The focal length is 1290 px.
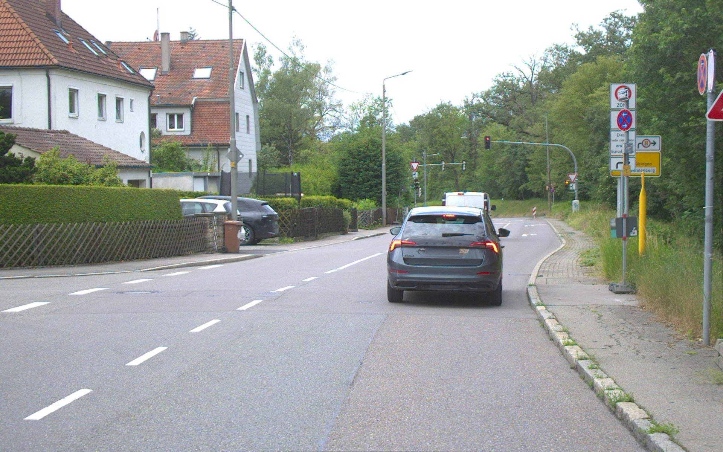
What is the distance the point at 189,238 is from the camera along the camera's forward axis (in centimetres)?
3339

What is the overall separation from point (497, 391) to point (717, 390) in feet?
5.77

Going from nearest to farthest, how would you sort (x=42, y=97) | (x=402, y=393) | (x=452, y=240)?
(x=402, y=393)
(x=452, y=240)
(x=42, y=97)

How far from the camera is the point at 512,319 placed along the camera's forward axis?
17.4 meters

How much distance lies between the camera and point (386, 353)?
1312 centimetres

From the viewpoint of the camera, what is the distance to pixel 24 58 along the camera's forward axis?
171ft

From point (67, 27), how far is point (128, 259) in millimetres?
29940

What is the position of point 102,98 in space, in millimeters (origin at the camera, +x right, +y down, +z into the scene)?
(-11093, -5263, 55869)

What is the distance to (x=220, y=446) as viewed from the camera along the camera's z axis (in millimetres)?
8154

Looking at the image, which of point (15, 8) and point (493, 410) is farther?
point (15, 8)

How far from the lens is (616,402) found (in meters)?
9.75

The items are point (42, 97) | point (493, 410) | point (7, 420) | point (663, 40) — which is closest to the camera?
point (7, 420)

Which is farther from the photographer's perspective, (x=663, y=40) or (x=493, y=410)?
(x=663, y=40)

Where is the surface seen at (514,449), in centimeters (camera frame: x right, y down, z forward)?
(98, 143, 813)

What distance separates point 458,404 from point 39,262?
65.1 feet

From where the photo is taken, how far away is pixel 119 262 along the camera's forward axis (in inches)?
1167

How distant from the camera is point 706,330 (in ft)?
45.6

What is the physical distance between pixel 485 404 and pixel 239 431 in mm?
2158

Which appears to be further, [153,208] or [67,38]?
[67,38]

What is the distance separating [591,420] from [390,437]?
1678 millimetres

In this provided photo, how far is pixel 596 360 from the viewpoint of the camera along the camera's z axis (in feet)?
39.1

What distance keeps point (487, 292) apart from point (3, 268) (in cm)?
1288

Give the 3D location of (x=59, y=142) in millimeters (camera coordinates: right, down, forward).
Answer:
(-9854, -2567, 42386)
